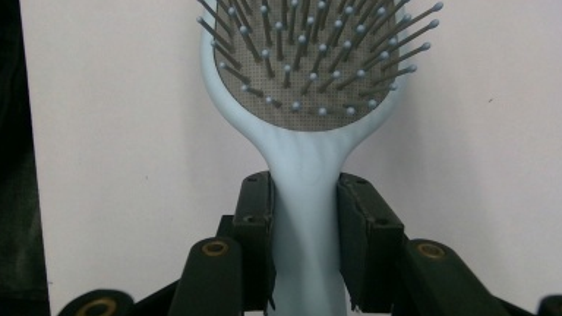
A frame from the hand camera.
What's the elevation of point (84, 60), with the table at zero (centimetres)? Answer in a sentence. Measured up from the table, point (84, 60) is at 0.0 cm.
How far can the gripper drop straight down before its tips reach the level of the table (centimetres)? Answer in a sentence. The tool tip's height over the table is 3.8 cm.
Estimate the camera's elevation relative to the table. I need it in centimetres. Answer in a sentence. The lens's height over the table is 15.1 cm.
